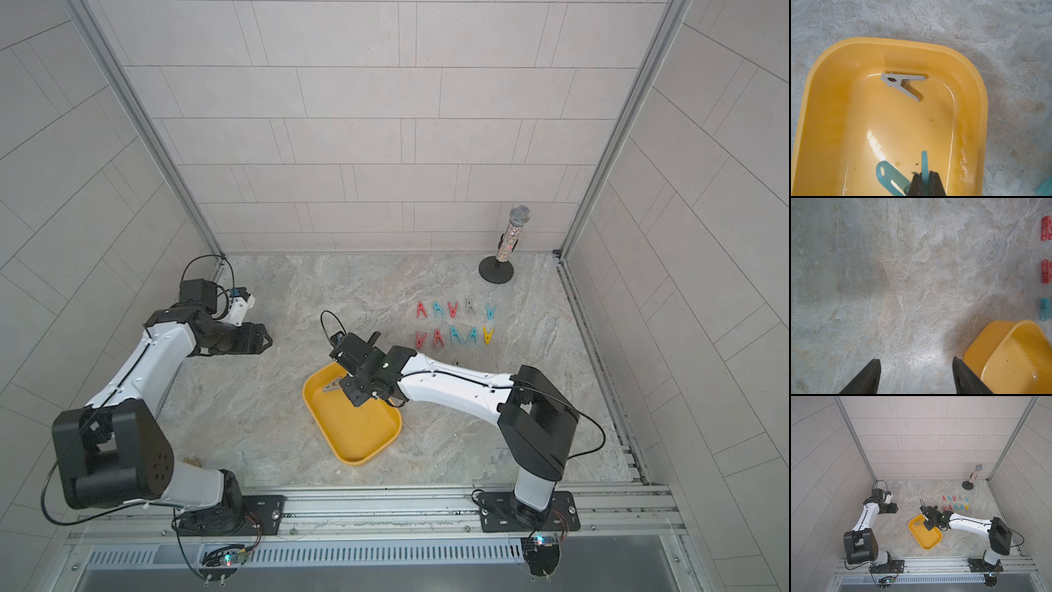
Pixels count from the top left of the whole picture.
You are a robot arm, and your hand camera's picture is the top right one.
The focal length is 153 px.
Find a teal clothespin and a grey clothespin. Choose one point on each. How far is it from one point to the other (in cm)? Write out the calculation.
Teal clothespin: pixel (890, 177), depth ≈ 18.7 cm
Grey clothespin: pixel (902, 83), depth ≈ 19.4 cm
Gap in the image plane ≈ 10.8 cm
Depth gap = 19.4 − 18.7 = 0.7 cm
Straight-line distance = √(gap in the image plane² + depth gap²) = √(10.8² + 0.7²) = 10.8 cm
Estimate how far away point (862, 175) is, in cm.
18.9
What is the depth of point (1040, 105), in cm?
19.2
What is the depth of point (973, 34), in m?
0.21
